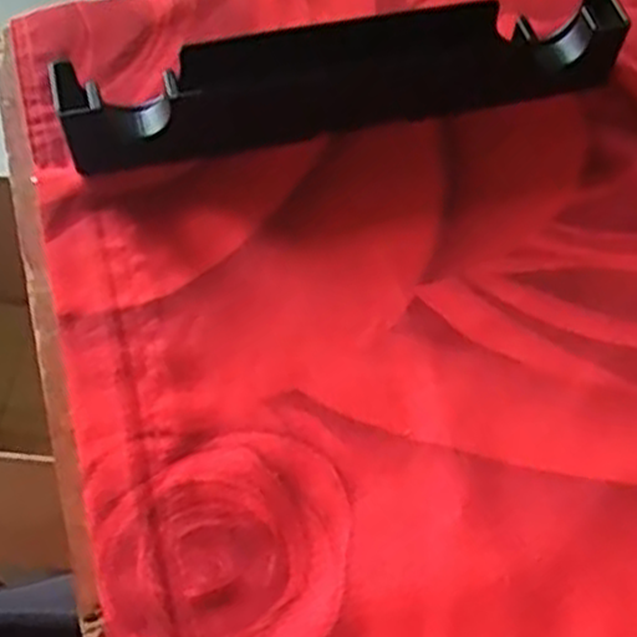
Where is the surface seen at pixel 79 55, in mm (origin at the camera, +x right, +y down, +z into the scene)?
(-87, -96, 337)

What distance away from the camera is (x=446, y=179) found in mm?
317

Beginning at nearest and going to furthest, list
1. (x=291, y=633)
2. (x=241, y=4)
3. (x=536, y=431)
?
(x=291, y=633)
(x=536, y=431)
(x=241, y=4)

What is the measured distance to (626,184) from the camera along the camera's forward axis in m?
0.316

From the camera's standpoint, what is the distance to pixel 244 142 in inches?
12.44

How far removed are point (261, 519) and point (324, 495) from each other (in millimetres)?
19

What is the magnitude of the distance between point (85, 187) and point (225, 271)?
0.184 ft

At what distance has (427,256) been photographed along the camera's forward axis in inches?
11.76

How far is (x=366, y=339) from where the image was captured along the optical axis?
28.4cm

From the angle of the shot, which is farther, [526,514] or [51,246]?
[51,246]

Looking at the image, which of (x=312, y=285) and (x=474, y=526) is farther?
(x=312, y=285)

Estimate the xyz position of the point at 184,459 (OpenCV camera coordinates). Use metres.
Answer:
(-0.039, 0.041, 0.263)

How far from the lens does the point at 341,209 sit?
308mm

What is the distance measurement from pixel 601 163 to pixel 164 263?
0.515ft

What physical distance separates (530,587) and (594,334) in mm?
89

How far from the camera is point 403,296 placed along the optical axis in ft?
0.956

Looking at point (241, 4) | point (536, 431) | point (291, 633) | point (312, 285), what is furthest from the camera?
point (241, 4)

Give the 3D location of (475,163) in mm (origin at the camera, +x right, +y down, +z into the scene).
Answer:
(56, -55, 322)

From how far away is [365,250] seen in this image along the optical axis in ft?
0.982

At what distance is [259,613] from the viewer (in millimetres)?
241

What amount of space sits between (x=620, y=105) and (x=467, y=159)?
0.210ft

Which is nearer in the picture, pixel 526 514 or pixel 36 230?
pixel 526 514

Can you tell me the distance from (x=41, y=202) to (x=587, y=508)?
19.8cm
